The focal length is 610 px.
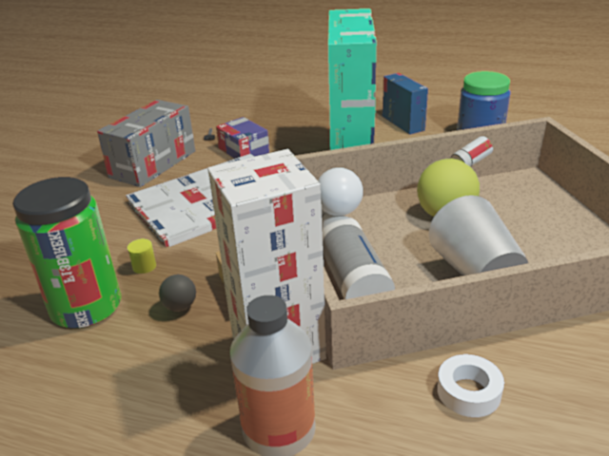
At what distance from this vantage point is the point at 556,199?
31.86 inches

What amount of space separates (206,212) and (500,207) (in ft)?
1.25

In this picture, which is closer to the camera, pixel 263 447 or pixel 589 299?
pixel 263 447

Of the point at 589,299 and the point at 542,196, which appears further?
the point at 542,196

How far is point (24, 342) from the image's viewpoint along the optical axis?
63.1 centimetres

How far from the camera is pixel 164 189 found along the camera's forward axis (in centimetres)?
86.2

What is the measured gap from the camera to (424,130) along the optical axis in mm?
1007

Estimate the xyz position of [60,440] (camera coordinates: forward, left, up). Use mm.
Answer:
(527, 211, -184)

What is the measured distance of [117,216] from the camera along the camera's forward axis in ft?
2.72

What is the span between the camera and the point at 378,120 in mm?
1053

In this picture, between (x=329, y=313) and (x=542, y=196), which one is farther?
(x=542, y=196)

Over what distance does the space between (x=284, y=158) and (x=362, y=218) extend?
0.942 ft

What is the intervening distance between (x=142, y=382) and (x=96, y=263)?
0.13 metres

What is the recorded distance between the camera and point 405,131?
3.298ft

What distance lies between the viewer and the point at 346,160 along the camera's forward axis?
0.80 m

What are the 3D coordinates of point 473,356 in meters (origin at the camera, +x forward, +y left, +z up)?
(0.562, -0.154, -0.118)

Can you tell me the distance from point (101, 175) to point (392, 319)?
1.838 feet
